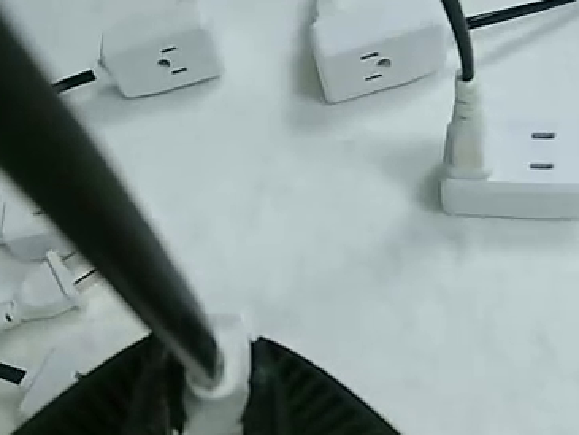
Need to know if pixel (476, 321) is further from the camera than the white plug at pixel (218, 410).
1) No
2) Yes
2
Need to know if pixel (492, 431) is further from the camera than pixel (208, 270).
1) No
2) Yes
1
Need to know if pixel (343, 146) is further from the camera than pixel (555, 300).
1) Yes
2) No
1
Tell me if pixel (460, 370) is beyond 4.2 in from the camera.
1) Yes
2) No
1
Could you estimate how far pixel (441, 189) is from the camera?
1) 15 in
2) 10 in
2
